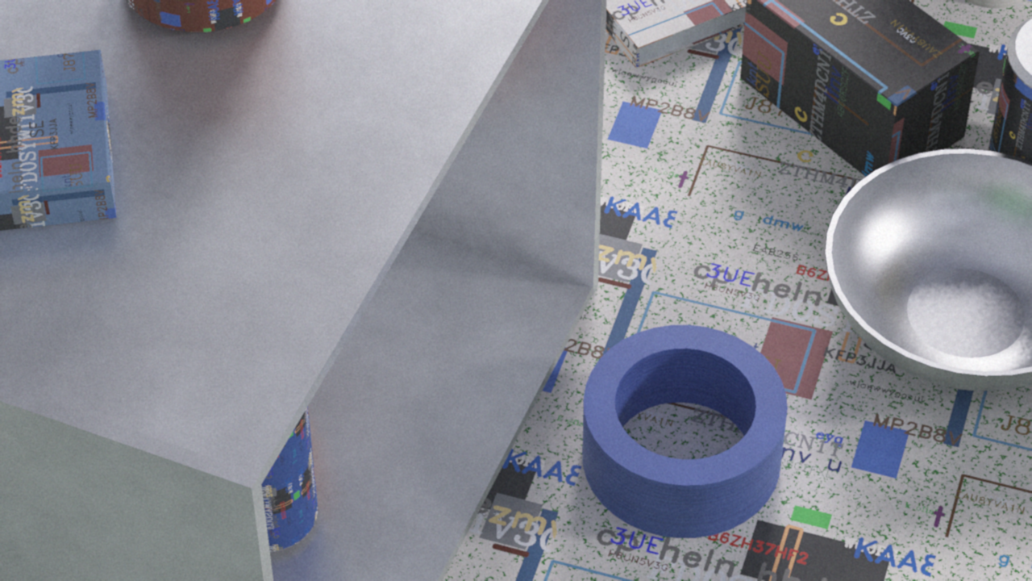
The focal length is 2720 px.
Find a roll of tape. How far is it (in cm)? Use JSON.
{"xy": [688, 378], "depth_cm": 150.6}
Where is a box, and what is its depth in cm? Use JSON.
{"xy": [861, 75], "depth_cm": 158.6}
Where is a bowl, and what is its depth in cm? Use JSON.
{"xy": [941, 266], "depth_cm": 158.2}
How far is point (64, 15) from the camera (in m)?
1.290
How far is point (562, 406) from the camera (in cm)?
152.2
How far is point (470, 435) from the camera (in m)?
1.499
